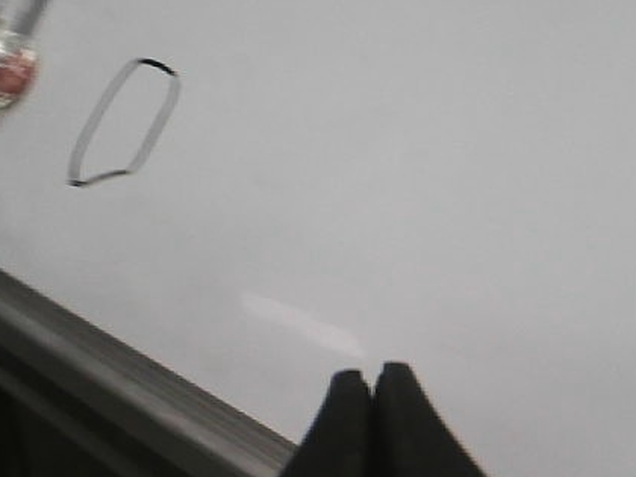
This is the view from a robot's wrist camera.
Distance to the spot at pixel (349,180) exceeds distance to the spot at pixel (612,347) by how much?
About 7.0cm.
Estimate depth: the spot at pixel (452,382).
About 25.3cm.
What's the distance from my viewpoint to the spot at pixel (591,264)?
About 24.0cm.
